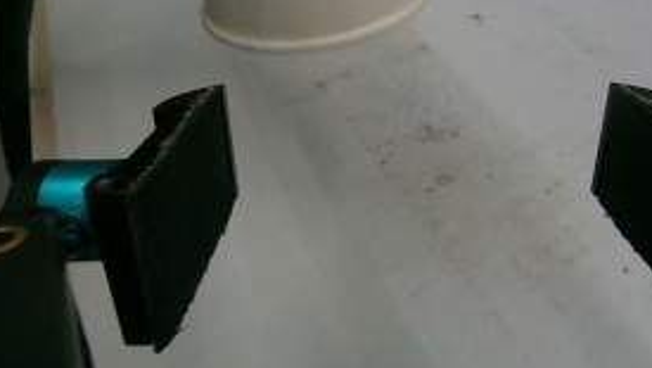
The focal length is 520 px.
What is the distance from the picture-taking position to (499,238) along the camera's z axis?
211mm

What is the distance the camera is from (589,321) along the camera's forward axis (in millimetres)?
183

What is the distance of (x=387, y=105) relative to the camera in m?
0.274

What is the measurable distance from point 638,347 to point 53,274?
0.606ft

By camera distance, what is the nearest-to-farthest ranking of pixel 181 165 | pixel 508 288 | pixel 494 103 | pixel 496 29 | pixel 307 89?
1. pixel 181 165
2. pixel 508 288
3. pixel 494 103
4. pixel 307 89
5. pixel 496 29

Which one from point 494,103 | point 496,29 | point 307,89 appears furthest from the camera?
point 496,29

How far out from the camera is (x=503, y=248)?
20.7 centimetres

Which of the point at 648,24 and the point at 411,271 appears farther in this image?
the point at 648,24

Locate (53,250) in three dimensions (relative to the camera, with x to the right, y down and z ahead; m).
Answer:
(-0.034, 0.008, 0.069)

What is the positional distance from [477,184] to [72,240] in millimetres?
183

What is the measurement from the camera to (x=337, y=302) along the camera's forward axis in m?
0.201

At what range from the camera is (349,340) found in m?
0.190

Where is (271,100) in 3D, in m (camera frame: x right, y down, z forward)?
(-0.029, -0.046, 0.287)

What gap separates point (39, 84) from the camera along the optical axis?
323 mm

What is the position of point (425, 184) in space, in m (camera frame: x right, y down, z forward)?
(0.046, 0.000, 0.234)

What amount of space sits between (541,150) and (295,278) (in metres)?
0.131

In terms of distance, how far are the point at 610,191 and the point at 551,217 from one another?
0.118m

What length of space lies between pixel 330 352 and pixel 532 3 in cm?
26.6

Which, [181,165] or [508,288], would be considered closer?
[181,165]

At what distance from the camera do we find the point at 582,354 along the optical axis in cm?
17.6

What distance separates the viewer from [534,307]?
18.9 cm

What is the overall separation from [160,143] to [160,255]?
0.018m

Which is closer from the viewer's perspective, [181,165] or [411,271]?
[181,165]
